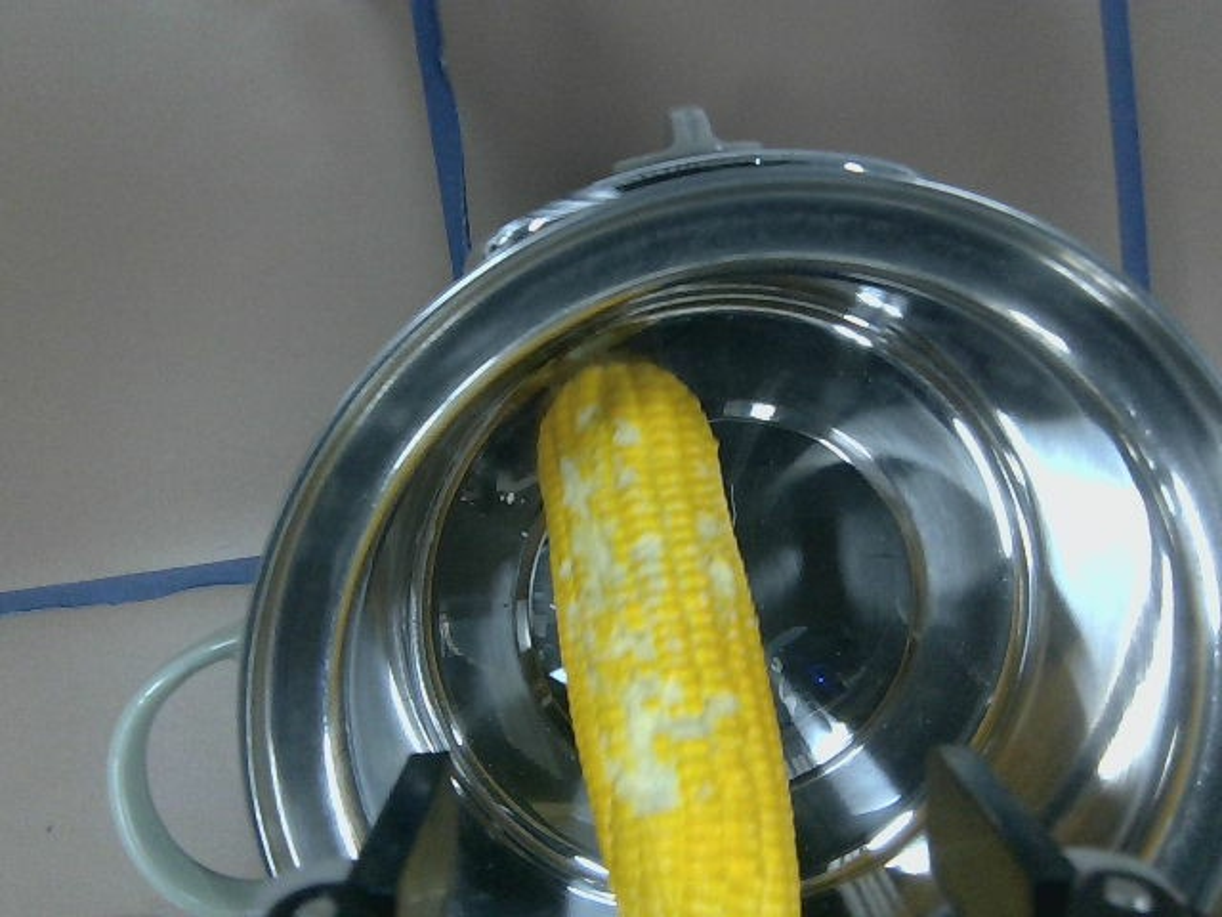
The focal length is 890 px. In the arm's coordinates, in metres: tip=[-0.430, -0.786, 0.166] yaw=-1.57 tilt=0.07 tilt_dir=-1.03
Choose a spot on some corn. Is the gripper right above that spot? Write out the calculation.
Corn: at (673, 711)
Spot straight below the gripper: (657, 688)
Offset right in the picture ~ 0.003 m
Offset up in the picture ~ -0.006 m
Picture right, in the arm's axes = (cos(yaw), sin(yaw)) = (cos(-1.57), sin(-1.57)) = (0.001, -1.000)
Picture up, in the arm's axes = (-sin(yaw), cos(yaw)) = (1.000, 0.001)
Move = offset right * picture right + offset up * picture up = 0.003 * (0.001, -1.000) + (-0.006) * (1.000, 0.001) = (-0.006, -0.003) m
New position = tip + move = (-0.430, -0.786) + (-0.006, -0.003) = (-0.436, -0.789) m
Length of the move = sqrt((-0.006)**2 + (-0.003)**2) = 0.007 m
Lined up (within 0.02 m)? 0.007 < 0.02, so yes
